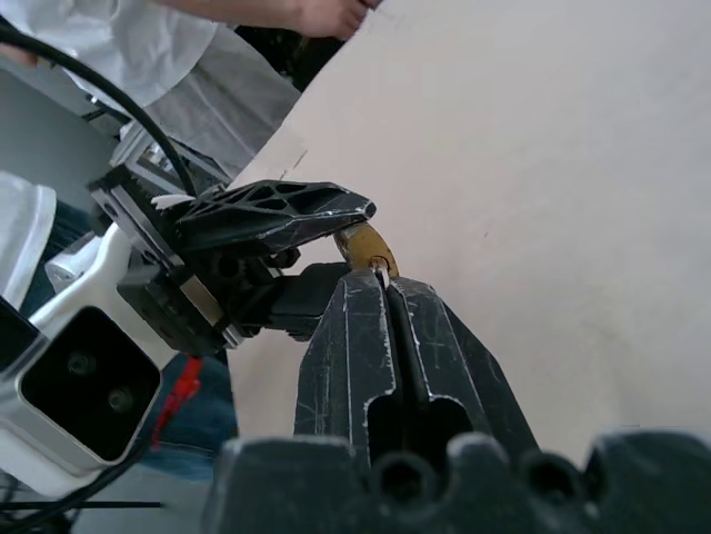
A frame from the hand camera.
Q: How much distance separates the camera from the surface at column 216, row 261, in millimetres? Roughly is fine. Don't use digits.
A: one hundred fifty-six millimetres
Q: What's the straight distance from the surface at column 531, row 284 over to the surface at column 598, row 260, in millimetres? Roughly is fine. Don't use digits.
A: thirty millimetres
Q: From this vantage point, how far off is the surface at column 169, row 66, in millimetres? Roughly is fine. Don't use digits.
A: eight hundred fifty-seven millimetres
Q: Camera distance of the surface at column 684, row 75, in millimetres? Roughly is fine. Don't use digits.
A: two hundred two millimetres
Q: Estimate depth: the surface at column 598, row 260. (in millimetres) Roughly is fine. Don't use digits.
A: one hundred eighty-seven millimetres
